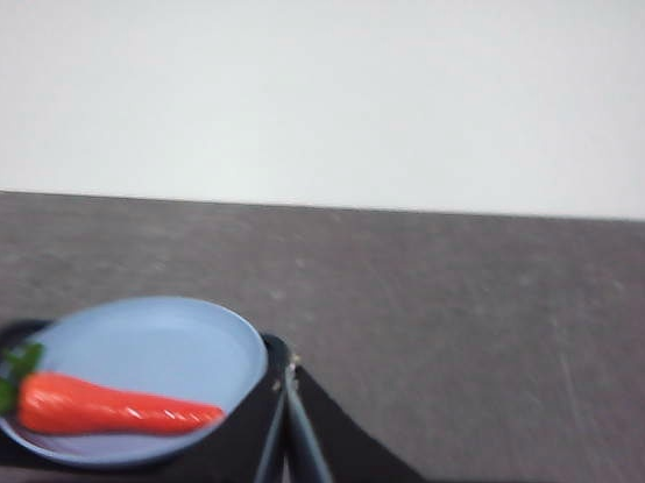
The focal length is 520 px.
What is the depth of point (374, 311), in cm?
53.6
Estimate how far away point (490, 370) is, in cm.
45.3
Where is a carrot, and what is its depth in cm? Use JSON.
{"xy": [58, 404], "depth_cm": 35.4}
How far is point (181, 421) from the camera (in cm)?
35.7
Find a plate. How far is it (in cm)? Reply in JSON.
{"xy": [182, 348], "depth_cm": 45.8}
